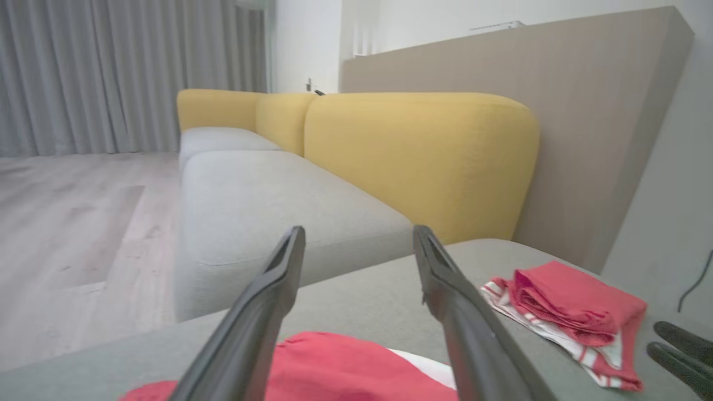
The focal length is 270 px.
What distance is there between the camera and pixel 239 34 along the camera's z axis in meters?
2.97

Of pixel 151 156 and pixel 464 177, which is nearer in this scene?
pixel 464 177

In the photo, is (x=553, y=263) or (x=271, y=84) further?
(x=271, y=84)

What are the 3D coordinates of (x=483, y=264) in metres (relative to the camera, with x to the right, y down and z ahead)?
(0.228, 0.093, 0.486)

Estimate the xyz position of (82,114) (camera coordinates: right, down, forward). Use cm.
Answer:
(-265.7, -95.4, 251.4)

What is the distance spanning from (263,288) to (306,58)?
7.988 feet

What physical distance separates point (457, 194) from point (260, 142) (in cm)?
143.1

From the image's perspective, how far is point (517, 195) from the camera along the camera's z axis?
2.518ft

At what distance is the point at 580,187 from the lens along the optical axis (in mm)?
704

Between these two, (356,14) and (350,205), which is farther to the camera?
(356,14)

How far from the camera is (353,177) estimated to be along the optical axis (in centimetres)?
109.9

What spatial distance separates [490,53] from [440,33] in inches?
23.97

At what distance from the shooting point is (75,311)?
2.488ft

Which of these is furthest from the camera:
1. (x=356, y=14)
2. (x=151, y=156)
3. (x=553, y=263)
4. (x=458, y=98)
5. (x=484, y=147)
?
(x=151, y=156)

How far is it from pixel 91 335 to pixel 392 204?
920 mm

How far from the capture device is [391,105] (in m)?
0.89

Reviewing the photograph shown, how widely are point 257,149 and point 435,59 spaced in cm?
100.1

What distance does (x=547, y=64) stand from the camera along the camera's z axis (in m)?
0.74

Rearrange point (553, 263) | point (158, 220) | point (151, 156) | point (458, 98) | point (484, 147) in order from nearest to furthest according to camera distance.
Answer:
point (553, 263) → point (484, 147) → point (458, 98) → point (158, 220) → point (151, 156)

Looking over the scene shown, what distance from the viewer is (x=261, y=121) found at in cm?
232.0

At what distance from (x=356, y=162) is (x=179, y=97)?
226.7cm

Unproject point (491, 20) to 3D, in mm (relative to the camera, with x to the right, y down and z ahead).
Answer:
(578, -820, 1132)

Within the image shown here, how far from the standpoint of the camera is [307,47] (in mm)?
2091
